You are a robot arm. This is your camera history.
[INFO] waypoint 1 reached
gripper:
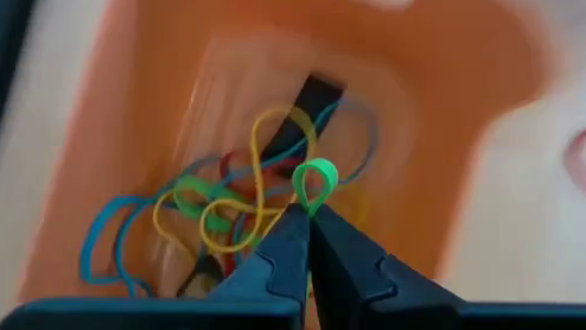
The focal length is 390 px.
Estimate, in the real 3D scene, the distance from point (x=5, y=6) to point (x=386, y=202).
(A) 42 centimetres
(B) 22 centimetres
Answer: B
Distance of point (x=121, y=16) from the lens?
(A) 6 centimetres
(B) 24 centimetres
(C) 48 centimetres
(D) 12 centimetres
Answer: D
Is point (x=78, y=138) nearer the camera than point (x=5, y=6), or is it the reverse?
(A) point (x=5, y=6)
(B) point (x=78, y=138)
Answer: B
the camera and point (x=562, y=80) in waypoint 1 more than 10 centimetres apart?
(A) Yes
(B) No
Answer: A
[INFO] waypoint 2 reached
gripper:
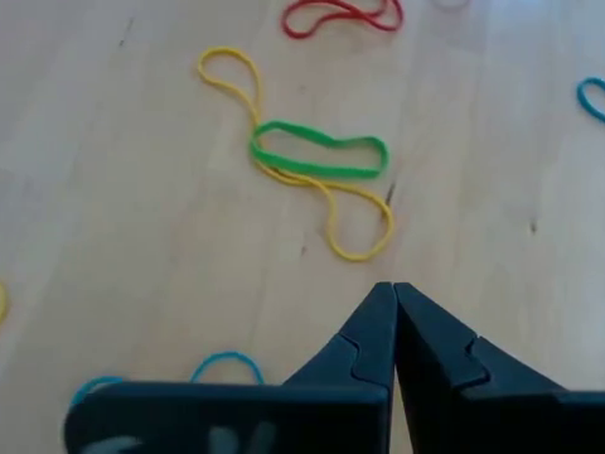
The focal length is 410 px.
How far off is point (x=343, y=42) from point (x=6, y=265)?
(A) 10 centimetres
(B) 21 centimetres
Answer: B
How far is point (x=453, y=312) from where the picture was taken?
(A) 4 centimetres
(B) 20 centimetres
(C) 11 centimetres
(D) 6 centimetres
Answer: B
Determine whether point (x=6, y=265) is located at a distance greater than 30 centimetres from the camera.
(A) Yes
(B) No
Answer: B
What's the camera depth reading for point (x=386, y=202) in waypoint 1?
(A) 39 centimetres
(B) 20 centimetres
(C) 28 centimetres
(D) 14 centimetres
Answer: B
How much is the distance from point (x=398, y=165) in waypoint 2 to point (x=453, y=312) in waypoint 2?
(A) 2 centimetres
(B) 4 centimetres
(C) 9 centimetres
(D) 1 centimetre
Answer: C
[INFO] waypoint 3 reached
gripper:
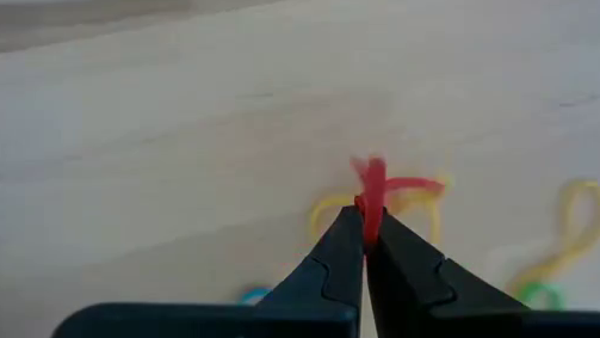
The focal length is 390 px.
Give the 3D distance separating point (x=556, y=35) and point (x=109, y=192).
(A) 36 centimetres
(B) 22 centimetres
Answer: B
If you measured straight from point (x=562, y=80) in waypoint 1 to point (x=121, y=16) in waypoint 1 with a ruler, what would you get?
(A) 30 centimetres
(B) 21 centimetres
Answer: B
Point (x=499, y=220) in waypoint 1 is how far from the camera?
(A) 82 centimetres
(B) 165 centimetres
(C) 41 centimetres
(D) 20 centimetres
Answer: D
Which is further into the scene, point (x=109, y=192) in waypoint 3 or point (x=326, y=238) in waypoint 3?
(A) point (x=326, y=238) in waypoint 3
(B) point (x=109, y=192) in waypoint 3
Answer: B
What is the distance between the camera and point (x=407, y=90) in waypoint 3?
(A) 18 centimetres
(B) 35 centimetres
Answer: A
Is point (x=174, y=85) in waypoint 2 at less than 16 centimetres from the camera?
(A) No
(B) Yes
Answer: A
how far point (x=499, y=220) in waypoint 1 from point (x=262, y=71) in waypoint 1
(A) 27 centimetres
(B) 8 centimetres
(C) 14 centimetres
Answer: C
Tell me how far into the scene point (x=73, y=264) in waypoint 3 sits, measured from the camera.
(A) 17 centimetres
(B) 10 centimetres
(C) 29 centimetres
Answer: A
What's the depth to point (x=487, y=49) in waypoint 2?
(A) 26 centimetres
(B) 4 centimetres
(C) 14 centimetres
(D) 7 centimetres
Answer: A
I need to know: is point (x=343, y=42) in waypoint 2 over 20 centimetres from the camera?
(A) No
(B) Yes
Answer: B
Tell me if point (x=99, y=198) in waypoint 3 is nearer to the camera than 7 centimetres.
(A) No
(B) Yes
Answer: A
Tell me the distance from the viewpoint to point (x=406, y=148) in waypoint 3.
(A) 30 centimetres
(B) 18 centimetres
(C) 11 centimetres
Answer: B
